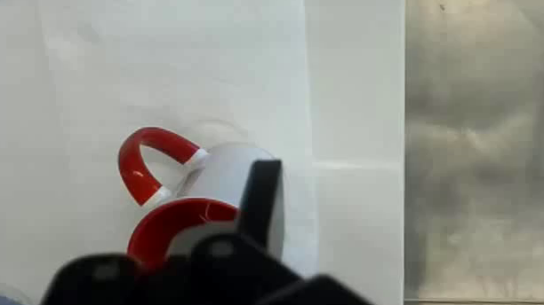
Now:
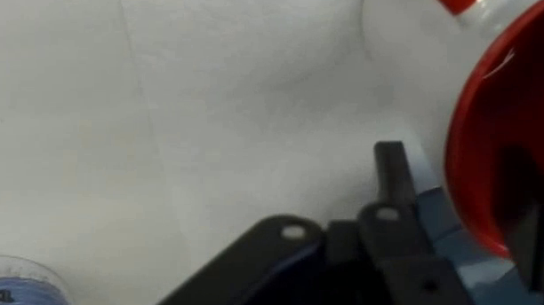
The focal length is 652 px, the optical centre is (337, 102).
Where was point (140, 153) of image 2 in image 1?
[72, 243]
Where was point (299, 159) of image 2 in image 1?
hidden
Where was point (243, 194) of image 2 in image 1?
hidden
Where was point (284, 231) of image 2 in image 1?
on the gripper
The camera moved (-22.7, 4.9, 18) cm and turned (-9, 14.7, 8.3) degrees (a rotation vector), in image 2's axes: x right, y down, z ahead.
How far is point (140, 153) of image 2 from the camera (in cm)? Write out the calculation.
Match in image 1: (72, 243)
Lens distortion: small
With the camera's turn undone = (72, 243) rotated by (9, -14.7, -8.3) degrees = (-119, 205)
Disparity in x = -119 - 140 = -259 px
Pixels from centre = -119 - 337 = -456 px
Depth = (focal length * move right - pixels from centre * move ahead) / disparity = (652 * (-22.7) - (-456) * 18) / (-259) = (-14800.4 - (-8208)) / (-259) = -6592.4 / (-259) = 25.5 cm
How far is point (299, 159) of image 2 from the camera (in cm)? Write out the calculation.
Match in image 1: hidden, so can't triangulate
Depth ≈ 27.1 cm
